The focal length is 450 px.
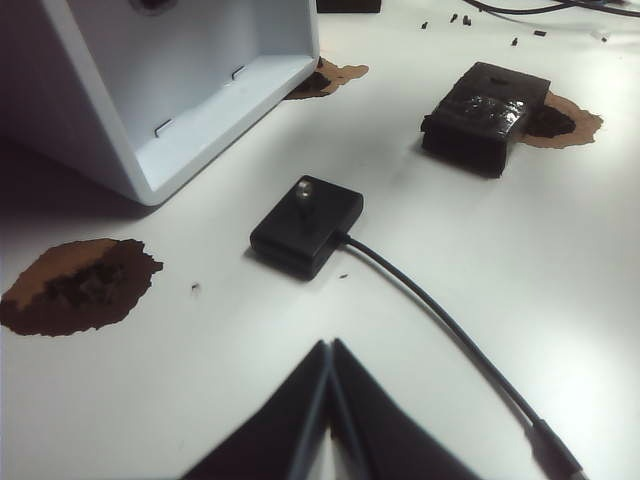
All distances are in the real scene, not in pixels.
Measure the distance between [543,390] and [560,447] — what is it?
3.3 cm

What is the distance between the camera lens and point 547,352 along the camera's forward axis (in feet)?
0.860

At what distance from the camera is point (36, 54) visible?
0.273 metres

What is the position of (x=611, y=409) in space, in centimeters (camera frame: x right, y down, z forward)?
(14.9, 8.9, 24.0)

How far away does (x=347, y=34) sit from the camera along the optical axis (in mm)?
518

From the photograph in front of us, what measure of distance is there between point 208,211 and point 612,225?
296 mm

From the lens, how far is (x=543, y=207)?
1.095ft

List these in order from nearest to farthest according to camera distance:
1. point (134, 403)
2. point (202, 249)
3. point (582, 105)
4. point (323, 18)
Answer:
point (134, 403), point (202, 249), point (582, 105), point (323, 18)

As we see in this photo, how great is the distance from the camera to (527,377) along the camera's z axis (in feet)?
0.832

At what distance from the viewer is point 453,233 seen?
12.62 inches

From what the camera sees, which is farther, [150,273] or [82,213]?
[82,213]

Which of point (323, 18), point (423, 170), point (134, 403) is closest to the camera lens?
point (134, 403)

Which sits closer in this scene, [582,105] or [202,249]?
[202,249]

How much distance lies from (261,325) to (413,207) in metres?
0.142

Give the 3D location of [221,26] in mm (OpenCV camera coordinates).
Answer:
(-94, -190, 402)

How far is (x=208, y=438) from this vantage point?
0.808 feet

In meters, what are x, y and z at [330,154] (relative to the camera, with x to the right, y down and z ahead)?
(0.002, -0.074, 0.386)

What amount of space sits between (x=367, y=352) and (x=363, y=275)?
0.181ft

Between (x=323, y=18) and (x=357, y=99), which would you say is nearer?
(x=357, y=99)

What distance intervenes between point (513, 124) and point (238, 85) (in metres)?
0.251

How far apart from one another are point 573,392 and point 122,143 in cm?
31.9

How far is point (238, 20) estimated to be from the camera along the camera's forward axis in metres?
0.417

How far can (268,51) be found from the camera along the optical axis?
46.0cm
